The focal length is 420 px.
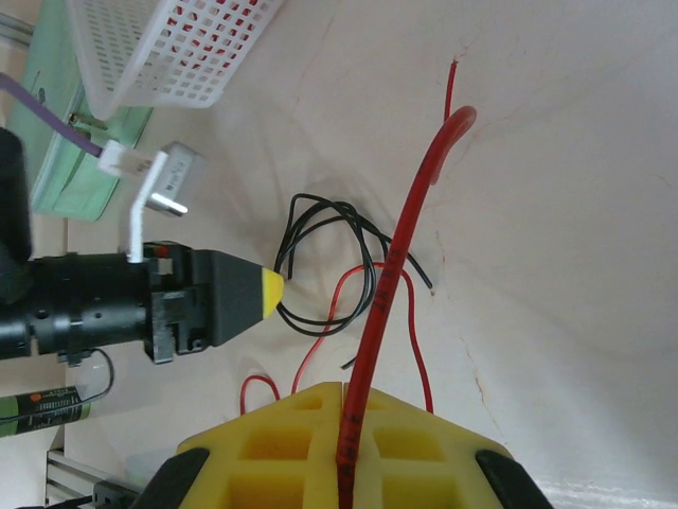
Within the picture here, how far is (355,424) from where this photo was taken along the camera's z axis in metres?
0.07

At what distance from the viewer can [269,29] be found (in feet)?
1.24

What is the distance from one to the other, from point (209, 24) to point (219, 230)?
17.7 centimetres

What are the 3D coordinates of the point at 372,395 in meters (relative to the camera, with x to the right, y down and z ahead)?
(0.007, 0.028, 0.084)

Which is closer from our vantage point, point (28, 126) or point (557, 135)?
point (557, 135)

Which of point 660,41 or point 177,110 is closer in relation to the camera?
point 660,41

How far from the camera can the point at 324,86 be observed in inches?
12.86

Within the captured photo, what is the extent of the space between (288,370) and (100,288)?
158mm

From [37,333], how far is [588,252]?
0.28 meters

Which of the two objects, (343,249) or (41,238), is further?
(41,238)

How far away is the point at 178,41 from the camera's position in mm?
324

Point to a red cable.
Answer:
[408, 227]

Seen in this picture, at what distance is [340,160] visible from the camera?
12.25 inches

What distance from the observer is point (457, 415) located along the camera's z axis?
9.41 inches

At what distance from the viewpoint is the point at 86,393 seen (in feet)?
1.86

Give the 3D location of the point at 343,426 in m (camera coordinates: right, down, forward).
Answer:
(0.001, 0.028, 0.068)

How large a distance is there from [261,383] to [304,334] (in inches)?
2.78

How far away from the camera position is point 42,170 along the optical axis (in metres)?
0.50
